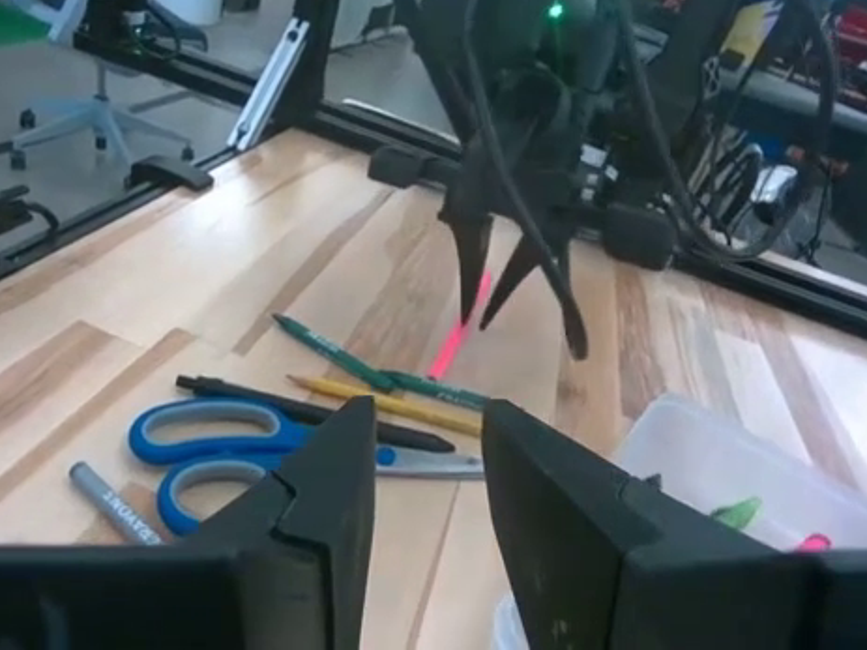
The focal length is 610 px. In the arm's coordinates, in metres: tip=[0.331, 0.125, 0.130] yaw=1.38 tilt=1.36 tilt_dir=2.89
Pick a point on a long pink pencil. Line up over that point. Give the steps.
Long pink pencil: at (448, 353)
Spot straight below the gripper: below the picture
Gap right in the picture ≈ 0.083 m
Gap up in the picture ≈ 0.236 m
Picture right, in the arm's axes = (cos(yaw), sin(yaw)) = (cos(1.38), sin(1.38)) = (0.190, 0.982)
Picture up, in the arm's axes = (-sin(yaw), cos(yaw)) = (-0.982, 0.190)
Move = gap right × picture right + gap up × picture up = 0.083 × (0.190, 0.982) + 0.236 × (-0.982, 0.190) = (-0.216, 0.126) m
Goal = tip + move = (0.331, 0.125) + (-0.216, 0.126) = (0.115, 0.251) m
Distance to move = √((-0.216)² + 0.126²) = 0.250 m
Lined up before the move (within 0.02 m)? 0.250 ≥ 0.02, so no
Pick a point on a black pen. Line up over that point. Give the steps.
Black pen: at (401, 441)
Spot straight below the gripper: below the picture
Gap right in the picture ≈ 0.046 m
Gap up in the picture ≈ 0.142 m
Picture right, in the arm's axes = (cos(yaw), sin(yaw)) = (cos(1.38), sin(1.38)) = (0.190, 0.982)
Picture up, in the arm's axes = (-sin(yaw), cos(yaw)) = (-0.982, 0.190)
Move = gap right × picture right + gap up × picture up = 0.046 × (0.190, 0.982) + 0.142 × (-0.982, 0.190) = (-0.131, 0.072) m
Goal = tip + move = (0.331, 0.125) + (-0.131, 0.072) = (0.200, 0.197) m
Distance to move = √((-0.131)² + 0.072²) = 0.149 m
Lined up before the move (within 0.02 m)? 0.149 ≥ 0.02, so no
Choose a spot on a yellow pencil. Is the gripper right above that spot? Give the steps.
Yellow pencil: at (323, 386)
Spot straight below the gripper: below the picture
Gap right in the picture ≈ 0.004 m
Gap up in the picture ≈ 0.176 m
Picture right, in the arm's axes = (cos(yaw), sin(yaw)) = (cos(1.38), sin(1.38)) = (0.190, 0.982)
Picture up, in the arm's axes = (-sin(yaw), cos(yaw)) = (-0.982, 0.190)
Move = gap right × picture right + gap up × picture up = 0.004 × (0.190, 0.982) + 0.176 × (-0.982, 0.190) = (-0.172, 0.037) m
Goal = tip + move = (0.331, 0.125) + (-0.172, 0.037) = (0.159, 0.162) m
Distance to move = √((-0.172)² + 0.037²) = 0.176 m
Lined up (within 0.02 m)? 0.176 ≥ 0.02, so no
